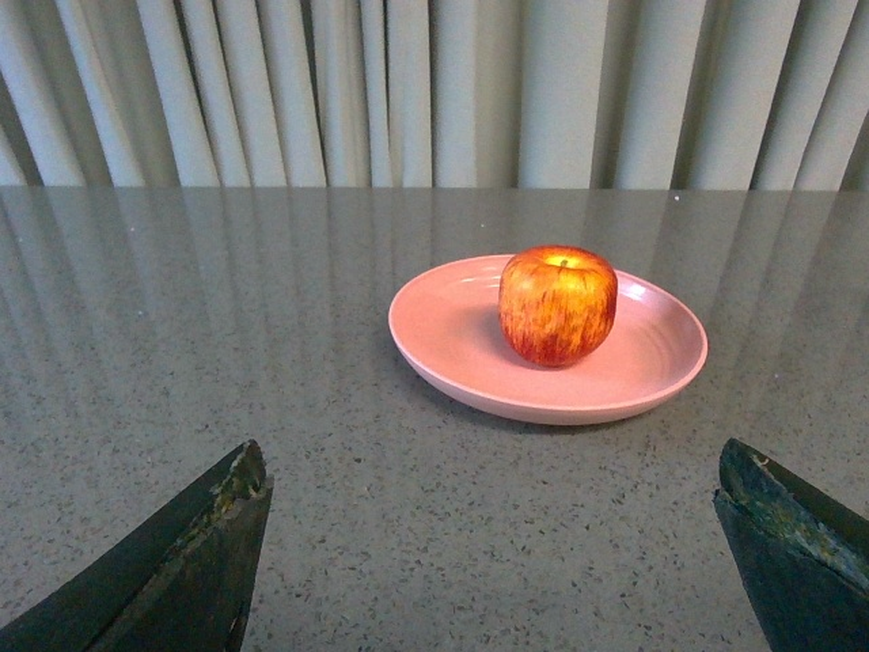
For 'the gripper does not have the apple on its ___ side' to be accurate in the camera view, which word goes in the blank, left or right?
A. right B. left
B
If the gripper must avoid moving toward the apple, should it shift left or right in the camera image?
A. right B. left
B
